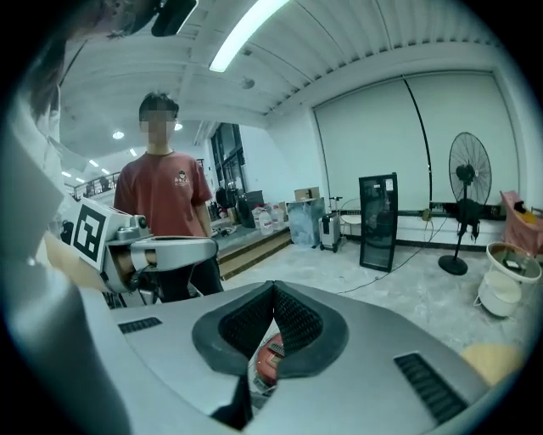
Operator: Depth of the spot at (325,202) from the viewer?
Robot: 2.37 m
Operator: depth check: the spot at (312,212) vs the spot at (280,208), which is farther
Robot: the spot at (280,208)
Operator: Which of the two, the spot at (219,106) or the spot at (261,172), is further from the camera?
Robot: the spot at (261,172)
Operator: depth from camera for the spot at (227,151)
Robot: 5.03 m
